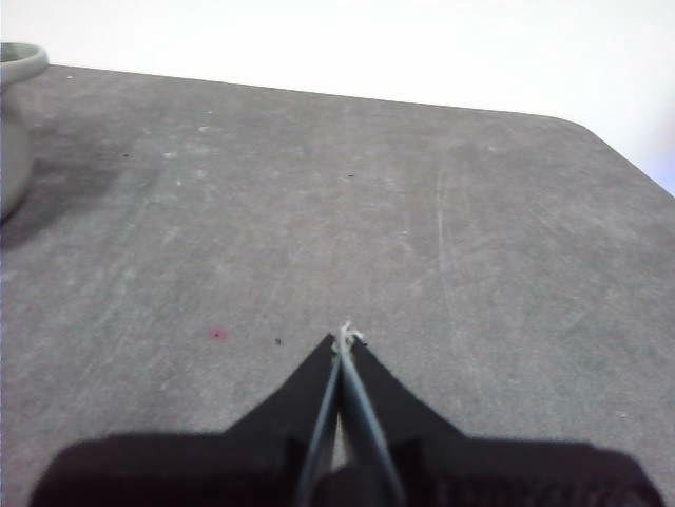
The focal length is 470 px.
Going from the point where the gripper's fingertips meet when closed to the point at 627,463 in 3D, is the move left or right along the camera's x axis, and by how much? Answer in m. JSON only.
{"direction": "right", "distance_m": 0.033}

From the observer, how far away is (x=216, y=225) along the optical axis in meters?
0.385

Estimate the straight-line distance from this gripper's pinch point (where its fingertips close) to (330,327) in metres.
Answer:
0.171

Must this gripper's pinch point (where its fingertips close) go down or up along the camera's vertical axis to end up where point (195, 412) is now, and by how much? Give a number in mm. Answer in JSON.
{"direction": "down", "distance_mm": 55}

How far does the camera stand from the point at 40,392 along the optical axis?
0.240 metres

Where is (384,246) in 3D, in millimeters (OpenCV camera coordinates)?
(32, -4, 389)

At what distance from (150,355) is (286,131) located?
1.219 feet

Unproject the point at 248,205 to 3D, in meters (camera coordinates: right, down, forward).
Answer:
(-0.086, -0.041, 0.417)

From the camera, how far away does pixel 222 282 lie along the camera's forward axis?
0.327 metres

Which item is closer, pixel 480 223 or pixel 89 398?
pixel 89 398

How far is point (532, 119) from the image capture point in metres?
0.745

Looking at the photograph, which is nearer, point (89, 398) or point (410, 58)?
point (89, 398)

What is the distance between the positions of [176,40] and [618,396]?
680 millimetres

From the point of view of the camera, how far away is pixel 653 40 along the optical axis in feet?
2.239

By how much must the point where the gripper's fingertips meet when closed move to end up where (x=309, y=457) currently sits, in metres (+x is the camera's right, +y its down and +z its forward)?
(-0.006, 0.007, -0.057)

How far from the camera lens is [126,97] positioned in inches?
23.82

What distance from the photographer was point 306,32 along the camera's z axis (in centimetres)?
67.3

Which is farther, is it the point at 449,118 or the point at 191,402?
the point at 449,118

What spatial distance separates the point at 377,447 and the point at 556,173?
0.559m

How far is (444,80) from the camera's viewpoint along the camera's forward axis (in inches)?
28.07

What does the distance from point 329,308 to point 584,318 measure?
18.4 centimetres

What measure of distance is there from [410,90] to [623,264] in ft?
1.397

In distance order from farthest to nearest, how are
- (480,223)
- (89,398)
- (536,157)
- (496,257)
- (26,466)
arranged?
(536,157)
(480,223)
(496,257)
(89,398)
(26,466)

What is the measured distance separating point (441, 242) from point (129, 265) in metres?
0.243

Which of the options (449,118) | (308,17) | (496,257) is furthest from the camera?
(449,118)

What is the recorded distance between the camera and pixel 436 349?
0.299 metres

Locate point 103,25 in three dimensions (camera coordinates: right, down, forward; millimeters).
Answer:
(-336, -314, 663)
